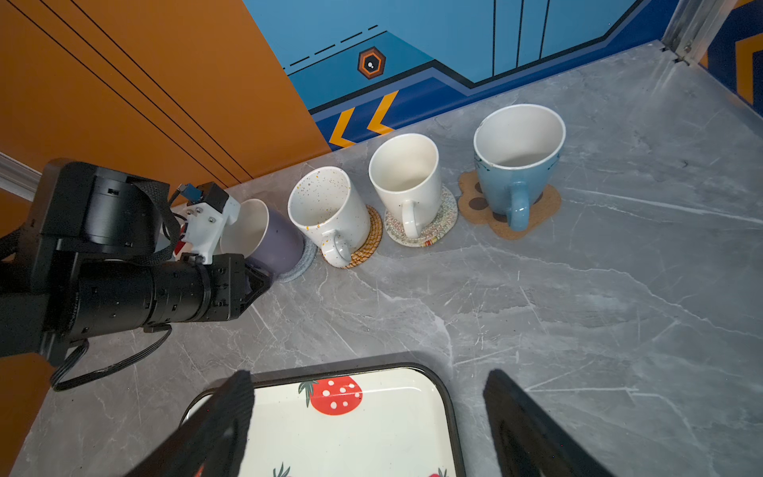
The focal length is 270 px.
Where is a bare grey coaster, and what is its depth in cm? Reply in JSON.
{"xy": [308, 254], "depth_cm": 42.5}
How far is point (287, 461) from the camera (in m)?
0.301
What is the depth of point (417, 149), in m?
0.331
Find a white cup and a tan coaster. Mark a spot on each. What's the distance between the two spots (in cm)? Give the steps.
White cup: pixel (327, 206), depth ≈ 41.4 cm
Tan coaster: pixel (364, 252), depth ≈ 39.3 cm
Gap across the image ≈ 8.7 cm
Depth gap = 41.4 − 39.3 = 2.1 cm
Distance = √(gap across the image² + depth gap²) = √(8.7² + 2.1²) = 8.9 cm
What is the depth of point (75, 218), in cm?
18.1
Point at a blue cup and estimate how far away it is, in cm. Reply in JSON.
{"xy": [520, 136], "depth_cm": 30.0}
